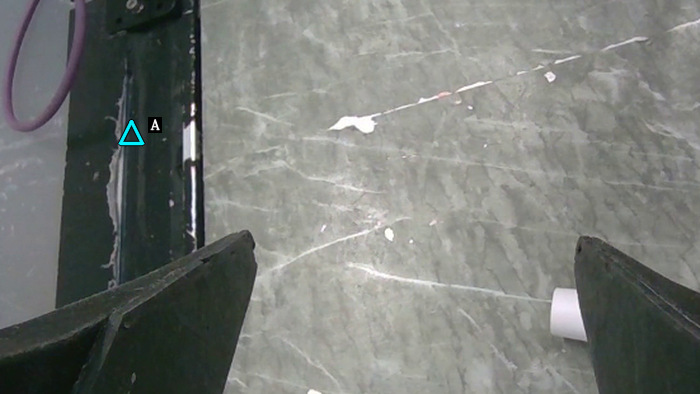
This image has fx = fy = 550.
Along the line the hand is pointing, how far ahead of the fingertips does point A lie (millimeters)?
223 millimetres.
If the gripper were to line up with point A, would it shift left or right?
Left.
